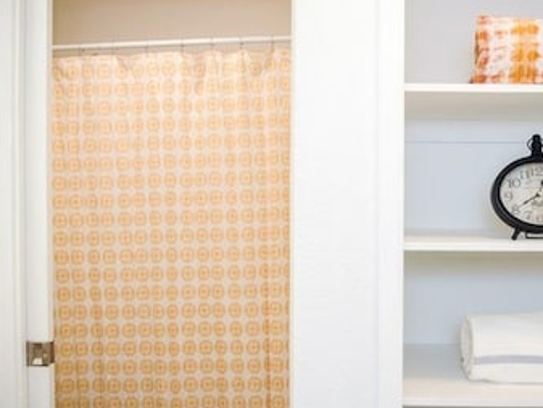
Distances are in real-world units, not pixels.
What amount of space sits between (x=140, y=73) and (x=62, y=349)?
4.04 feet

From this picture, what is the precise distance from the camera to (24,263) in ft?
6.19

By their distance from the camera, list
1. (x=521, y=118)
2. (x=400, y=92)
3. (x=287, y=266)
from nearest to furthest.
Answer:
1. (x=400, y=92)
2. (x=521, y=118)
3. (x=287, y=266)

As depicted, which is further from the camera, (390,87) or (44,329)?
(44,329)

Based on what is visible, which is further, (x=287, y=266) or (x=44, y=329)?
(x=287, y=266)

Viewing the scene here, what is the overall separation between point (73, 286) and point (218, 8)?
159 cm

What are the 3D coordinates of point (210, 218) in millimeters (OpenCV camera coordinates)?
(-250, 61, 2799)

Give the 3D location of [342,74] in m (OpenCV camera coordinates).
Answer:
(0.15, -0.27, 1.39)

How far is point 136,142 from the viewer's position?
2835 mm

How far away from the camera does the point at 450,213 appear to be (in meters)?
1.89

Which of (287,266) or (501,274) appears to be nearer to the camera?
(501,274)

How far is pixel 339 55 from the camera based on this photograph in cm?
139

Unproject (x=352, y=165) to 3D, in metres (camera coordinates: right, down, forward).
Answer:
(0.17, -0.08, 1.39)

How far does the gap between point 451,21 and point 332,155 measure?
2.64 feet

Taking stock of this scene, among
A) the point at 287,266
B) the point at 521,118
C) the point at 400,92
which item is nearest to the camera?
the point at 400,92

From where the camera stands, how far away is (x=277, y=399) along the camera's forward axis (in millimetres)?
2827

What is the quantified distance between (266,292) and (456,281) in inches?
42.1

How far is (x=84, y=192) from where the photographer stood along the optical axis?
9.46 feet

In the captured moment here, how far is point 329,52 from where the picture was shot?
1388 millimetres

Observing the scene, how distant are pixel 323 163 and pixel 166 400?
186 centimetres

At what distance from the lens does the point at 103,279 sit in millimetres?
2893

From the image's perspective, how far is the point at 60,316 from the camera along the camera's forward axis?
9.65 feet

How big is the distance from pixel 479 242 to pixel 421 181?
511mm
